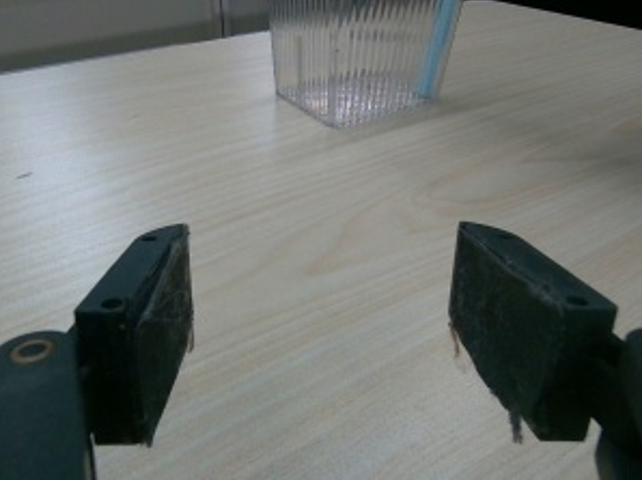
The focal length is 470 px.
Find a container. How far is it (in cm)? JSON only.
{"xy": [358, 37], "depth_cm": 27.3}
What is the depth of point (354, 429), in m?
0.138
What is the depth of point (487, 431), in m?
0.138
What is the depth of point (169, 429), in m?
0.138
